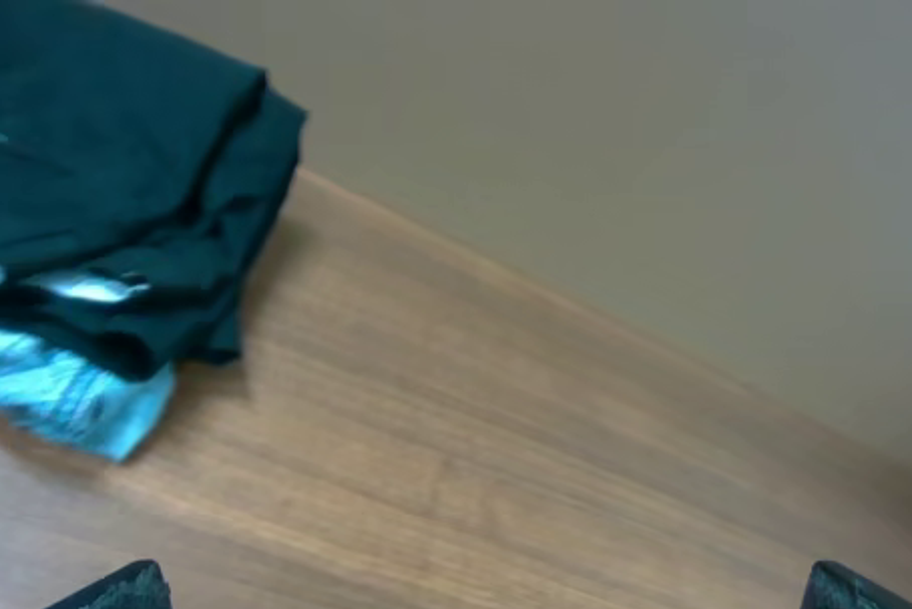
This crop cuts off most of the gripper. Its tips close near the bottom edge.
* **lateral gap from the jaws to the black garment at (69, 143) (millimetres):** left by 223
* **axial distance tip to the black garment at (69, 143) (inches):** 11
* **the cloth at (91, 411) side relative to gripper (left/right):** left
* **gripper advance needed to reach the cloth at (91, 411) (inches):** 6
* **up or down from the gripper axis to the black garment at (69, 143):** up
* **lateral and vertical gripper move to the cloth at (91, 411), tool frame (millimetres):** left by 165, then down by 63
